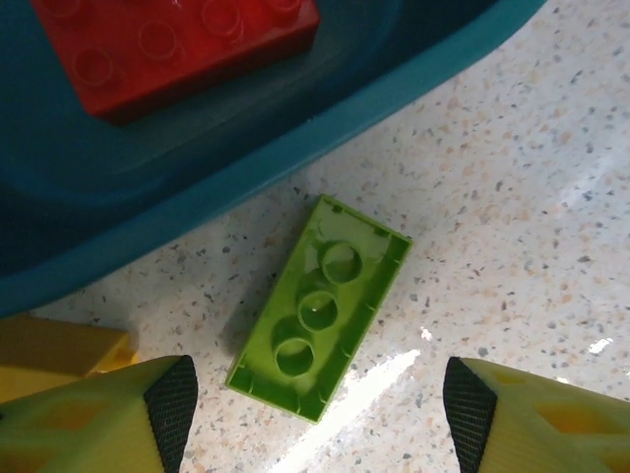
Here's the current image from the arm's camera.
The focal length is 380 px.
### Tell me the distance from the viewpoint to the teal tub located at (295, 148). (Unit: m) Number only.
0.057

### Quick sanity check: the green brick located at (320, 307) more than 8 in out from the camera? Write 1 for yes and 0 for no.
0

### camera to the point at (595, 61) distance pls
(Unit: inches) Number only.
5.2

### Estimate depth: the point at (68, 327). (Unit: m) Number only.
0.113

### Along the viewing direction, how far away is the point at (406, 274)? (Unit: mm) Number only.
130

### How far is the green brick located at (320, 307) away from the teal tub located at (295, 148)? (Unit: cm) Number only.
7.0

